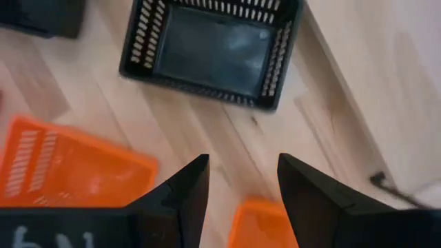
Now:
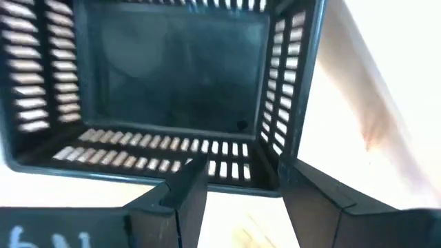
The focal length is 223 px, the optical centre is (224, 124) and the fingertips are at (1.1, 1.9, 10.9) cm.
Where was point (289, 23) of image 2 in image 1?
[283, 32]
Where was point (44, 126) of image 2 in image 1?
[138, 61]
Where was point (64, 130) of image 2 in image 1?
[143, 71]
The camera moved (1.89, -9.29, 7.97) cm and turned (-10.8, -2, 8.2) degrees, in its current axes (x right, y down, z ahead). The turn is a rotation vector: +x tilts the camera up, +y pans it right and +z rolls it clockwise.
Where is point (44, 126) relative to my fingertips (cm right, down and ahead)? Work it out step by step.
Same point in image 1: (138, 61)
Lens distortion: small
Corrected for the turn = (138, 61) rotated by (10.8, 2, -8.2) degrees = (130, 27)
Parallax in y = 27 - 126 = -99 px
Pixels from centre = 27 - 124 = -97 px
Depth = (focal length * move down - pixels from centre * move ahead) / parallax = (223 * (-9.29) - (-97) * 7.97) / (-99) = (-2071.67 - (-773.09)) / (-99) = -1298.58 / (-99) = 13.1 cm
Right of the camera = (x - centre x) * depth / focal length = (44 - 224) * 13.1 / 223 = -10.6 cm
Down from the camera = (y - centre y) * depth / focal length = (126 - 124) * 13.1 / 223 = 0.1 cm
Offset = (right, down, depth) - fingertips = (-10.6, 0.1, 13.1) - (1.1, 1.9, 10.9) = (-11.7, -1.8, 2.2) cm
Would the fingertips close on that exact spot? no
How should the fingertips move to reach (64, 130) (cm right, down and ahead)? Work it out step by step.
Same point in image 1: (143, 71)
Lens distortion: small
Corrected for the turn = (143, 71) rotated by (10.8, 2, -8.2) degrees = (137, 38)
Parallax in y = 38 - 130 = -92 px
Pixels from centre = 38 - 124 = -86 px
Depth = (focal length * move down - pixels from centre * move ahead) / parallax = (223 * (-9.29) - (-86) * 7.97) / (-92) = (-2071.67 - (-685.42)) / (-92) = -1386.25 / (-92) = 15.1 cm
Right of the camera = (x - centre x) * depth / focal length = (64 - 224) * 15.1 / 223 = -10.8 cm
Down from the camera = (y - centre y) * depth / focal length = (130 - 124) * 15.1 / 223 = 0.4 cm
Offset = (right, down, depth) - fingertips = (-10.8, 0.4, 15.1) - (1.1, 1.9, 10.9) = (-11.9, -1.5, 4.2) cm
Would the fingertips close on that exact spot? no
